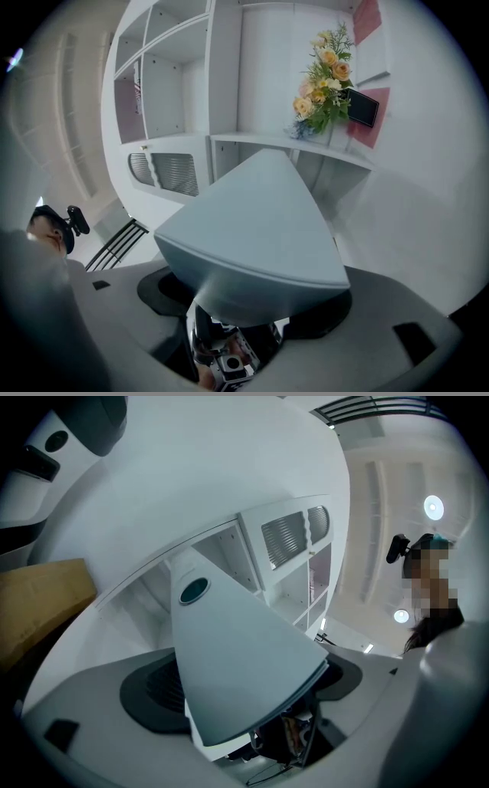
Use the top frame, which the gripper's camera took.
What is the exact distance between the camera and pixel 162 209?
3.770ft

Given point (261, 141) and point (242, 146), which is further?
point (242, 146)

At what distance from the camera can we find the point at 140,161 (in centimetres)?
48.3

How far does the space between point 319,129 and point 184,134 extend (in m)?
0.534

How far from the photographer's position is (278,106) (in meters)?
0.413

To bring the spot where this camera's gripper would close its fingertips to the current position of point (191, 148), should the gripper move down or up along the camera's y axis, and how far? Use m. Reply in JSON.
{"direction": "up", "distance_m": 0.216}

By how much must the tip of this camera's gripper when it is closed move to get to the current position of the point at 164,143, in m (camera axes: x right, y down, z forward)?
(-0.297, -0.254, 0.266)

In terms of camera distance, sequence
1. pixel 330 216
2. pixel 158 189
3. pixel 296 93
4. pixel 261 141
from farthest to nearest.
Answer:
pixel 158 189 → pixel 330 216 → pixel 296 93 → pixel 261 141

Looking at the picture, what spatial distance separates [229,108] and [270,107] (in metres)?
0.180

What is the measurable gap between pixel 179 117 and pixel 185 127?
0.240ft

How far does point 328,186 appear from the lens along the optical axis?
0.523 meters

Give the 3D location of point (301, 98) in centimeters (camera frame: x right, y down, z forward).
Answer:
(13.7, -23.4, 21.0)

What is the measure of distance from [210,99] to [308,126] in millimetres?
357

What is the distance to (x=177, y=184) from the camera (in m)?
0.477

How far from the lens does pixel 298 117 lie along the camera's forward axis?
256mm

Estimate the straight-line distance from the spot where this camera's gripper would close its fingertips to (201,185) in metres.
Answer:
0.371

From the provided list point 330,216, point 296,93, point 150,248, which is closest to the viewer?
point 296,93

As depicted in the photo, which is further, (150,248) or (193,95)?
(150,248)

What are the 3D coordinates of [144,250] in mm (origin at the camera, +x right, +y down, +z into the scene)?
(-1591, 865, 1428)

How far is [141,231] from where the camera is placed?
185.9cm

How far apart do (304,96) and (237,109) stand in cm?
35.7

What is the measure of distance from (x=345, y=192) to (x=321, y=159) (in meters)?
0.200

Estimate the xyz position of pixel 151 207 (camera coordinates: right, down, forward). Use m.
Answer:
(-1.167, 0.139, 1.241)

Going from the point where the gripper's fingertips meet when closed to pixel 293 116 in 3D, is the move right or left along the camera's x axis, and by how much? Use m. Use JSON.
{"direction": "right", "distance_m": 0.217}

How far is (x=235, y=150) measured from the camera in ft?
1.709

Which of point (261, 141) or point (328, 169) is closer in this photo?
point (261, 141)

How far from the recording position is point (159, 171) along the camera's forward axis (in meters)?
0.476
